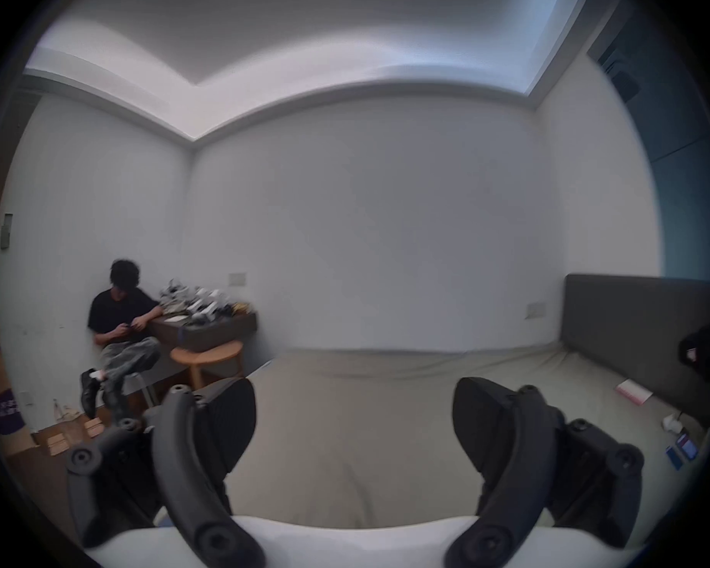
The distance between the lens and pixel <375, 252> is 1.36 m.
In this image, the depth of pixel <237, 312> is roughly 1.43 m.
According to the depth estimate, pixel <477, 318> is 1.26 m from the camera.
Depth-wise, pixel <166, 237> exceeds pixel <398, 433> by 0.87 m.
